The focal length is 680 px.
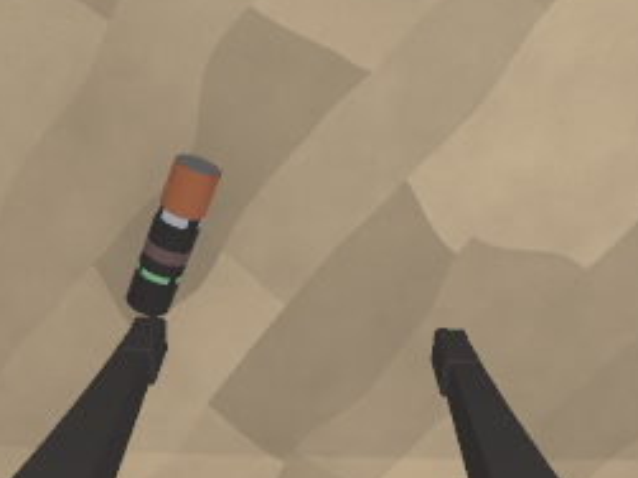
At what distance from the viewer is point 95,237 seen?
21.7 centimetres

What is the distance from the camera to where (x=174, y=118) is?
202mm

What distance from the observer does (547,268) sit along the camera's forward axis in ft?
0.718

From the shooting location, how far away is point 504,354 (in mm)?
231

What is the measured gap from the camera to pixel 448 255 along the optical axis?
218 millimetres

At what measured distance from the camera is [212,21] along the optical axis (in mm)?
192

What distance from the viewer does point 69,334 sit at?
0.756ft

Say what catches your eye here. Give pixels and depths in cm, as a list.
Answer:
- battery (171, 235): 20.1 cm
